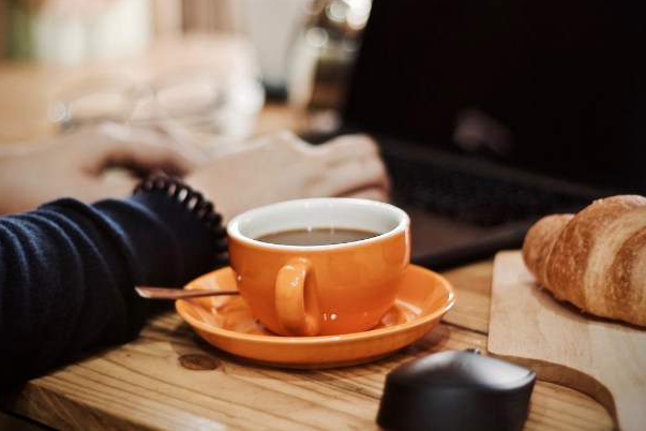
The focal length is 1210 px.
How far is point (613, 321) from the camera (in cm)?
64.2
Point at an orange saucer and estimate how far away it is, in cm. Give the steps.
Position in the image: (320, 348)
Opposite edges: (192, 327), (451, 306)
Span in pixels = √((451 − 192)² + (327 − 306)²) = 260 px
Real span ≈ 13.2 cm
Distance from the camera = focal length × real span / span in pixels = 1210 × 13.2 / 260 = 61.4 cm
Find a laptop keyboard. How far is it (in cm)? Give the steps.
Position in the image: (471, 194)
Opposite edges: (392, 179), (585, 205)
Span in pixels = √((585 − 392)² + (205 − 179)²) = 195 px
Real span ≈ 13.8 cm
Distance from the camera = focal length × real span / span in pixels = 1210 × 13.8 / 195 = 85.6 cm
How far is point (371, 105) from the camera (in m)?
1.079
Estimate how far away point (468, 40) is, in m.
0.994
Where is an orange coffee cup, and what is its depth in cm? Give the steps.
Position in the image: (319, 263)
Opposite edges: (234, 267), (407, 258)
Span in pixels = √((407 − 234)² + (267 − 258)²) = 173 px
Real span ≈ 8.9 cm
Distance from the camera = focal length × real span / span in pixels = 1210 × 8.9 / 173 = 62.2 cm
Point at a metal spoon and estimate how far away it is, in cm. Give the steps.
Position in the image: (178, 293)
Opposite edges: (136, 292), (238, 293)
Span in pixels = √((238 − 136)² + (293 − 292)²) = 102 px
Real span ≈ 5.5 cm
Distance from the camera = focal length × real span / span in pixels = 1210 × 5.5 / 102 = 65.2 cm
